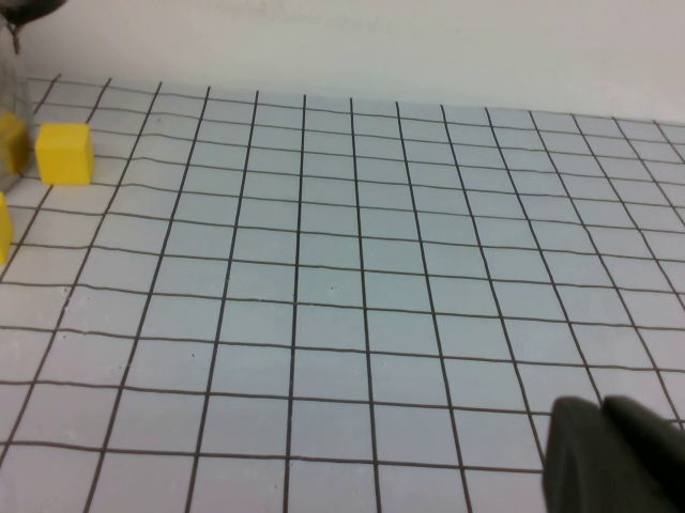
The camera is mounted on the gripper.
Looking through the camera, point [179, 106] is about 674 millimetres away.
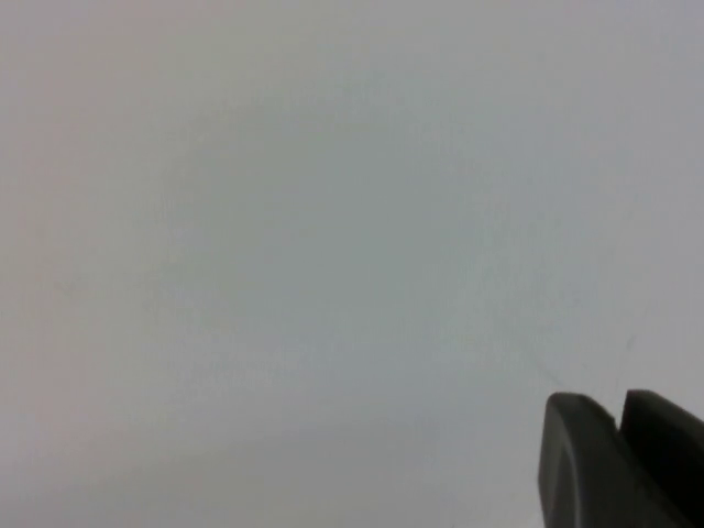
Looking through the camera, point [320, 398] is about 403 millimetres away.
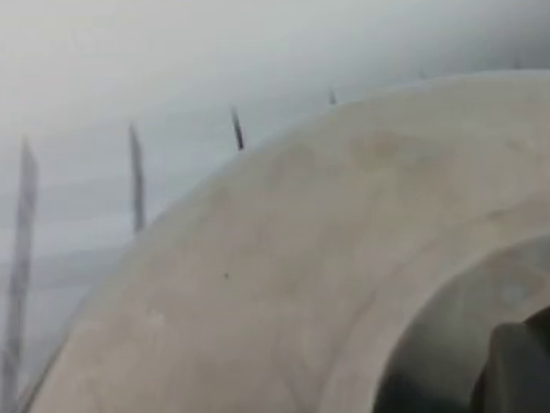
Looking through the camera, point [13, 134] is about 493 millimetres away.
